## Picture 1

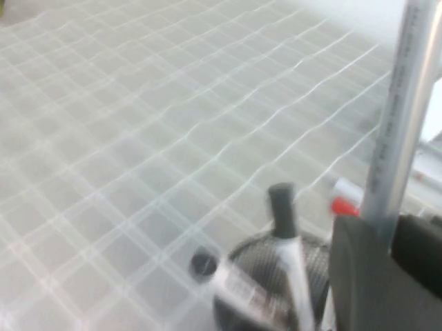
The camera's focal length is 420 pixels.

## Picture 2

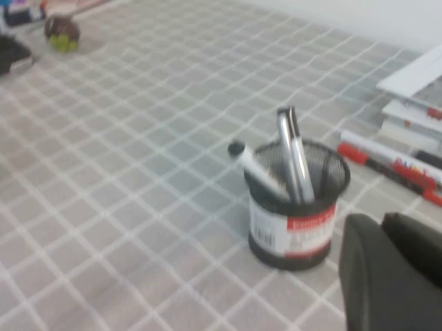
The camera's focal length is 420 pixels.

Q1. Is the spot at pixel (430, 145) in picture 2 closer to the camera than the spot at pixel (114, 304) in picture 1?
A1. No.

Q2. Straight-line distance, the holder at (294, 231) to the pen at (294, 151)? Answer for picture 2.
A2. 6.9 cm.

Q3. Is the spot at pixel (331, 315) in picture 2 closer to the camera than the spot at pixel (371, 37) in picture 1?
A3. Yes.

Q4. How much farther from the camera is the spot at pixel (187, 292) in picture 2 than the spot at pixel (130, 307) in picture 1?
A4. 4.9 cm.

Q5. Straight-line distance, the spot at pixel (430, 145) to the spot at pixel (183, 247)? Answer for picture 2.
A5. 31.7 cm.

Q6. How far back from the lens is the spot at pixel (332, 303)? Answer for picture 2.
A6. 36.1 cm.

